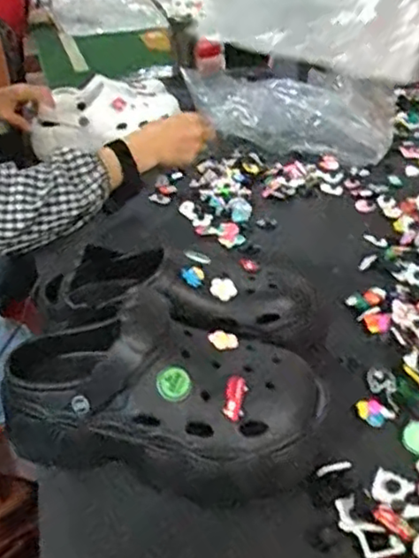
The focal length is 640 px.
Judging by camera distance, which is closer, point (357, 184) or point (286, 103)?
point (357, 184)

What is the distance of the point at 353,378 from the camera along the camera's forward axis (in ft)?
1.996

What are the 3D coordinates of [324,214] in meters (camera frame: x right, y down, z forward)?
(0.157, -0.089, 0.859)

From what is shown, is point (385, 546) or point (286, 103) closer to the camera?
point (385, 546)

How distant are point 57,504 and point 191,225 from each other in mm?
418

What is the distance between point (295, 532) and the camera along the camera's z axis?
1.600ft

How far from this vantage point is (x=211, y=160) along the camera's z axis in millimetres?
999

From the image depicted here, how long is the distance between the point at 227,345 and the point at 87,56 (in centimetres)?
162.7

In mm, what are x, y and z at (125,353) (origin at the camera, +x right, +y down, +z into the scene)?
(-64, 56, 496)

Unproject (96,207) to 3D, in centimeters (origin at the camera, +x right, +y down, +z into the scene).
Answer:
(-14.1, -9.0, 79.5)

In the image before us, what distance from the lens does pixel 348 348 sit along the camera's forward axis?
635 mm

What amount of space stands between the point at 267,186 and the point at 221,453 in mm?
502

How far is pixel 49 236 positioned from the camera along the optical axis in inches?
30.72

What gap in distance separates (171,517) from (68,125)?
28.83 inches

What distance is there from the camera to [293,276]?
0.640 meters

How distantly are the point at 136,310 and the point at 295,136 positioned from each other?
1.958 feet

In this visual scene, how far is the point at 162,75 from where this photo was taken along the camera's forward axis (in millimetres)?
1474

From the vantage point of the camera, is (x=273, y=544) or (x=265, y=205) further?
(x=265, y=205)

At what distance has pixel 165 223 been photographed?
2.854 feet

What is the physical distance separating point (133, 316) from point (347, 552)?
0.761 ft

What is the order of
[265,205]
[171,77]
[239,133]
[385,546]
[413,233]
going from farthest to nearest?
[171,77], [239,133], [265,205], [413,233], [385,546]

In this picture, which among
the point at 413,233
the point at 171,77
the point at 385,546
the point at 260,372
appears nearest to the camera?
the point at 385,546

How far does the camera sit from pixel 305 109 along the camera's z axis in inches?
40.68
